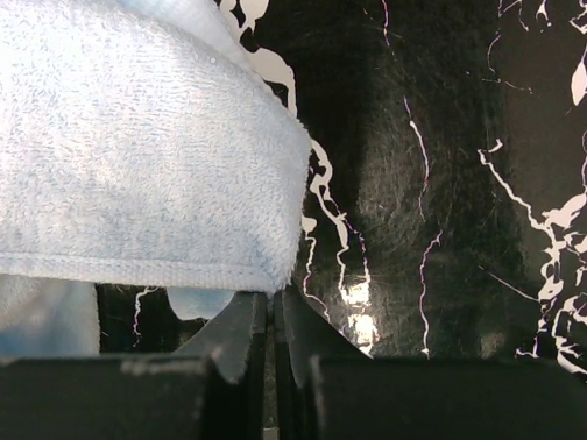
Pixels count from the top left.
Tell me how far into the scene the spot at x=476, y=114 sits, measured from the camera. In cm, please.

It's 19.4 centimetres away.

Where along the depth axis is the spot at x=575, y=255, counting from the camera? In cm, please.

Its depth is about 20.5 centimetres.

I'm trying to figure out if the spot at x=539, y=349 or the spot at x=257, y=193 is closer to the camera. Which?

The closer one is the spot at x=257, y=193.

Checking: how far is the spot at x=79, y=135 from my camera right now? In cm, please.

The depth is 13.0 centimetres.

What depth does the camera see the spot at x=146, y=232 at? In cm, please.

Estimated at 13.1 centimetres.

Quick one: depth of the spot at x=259, y=261? In cm, please.

Estimated at 13.2 centimetres.

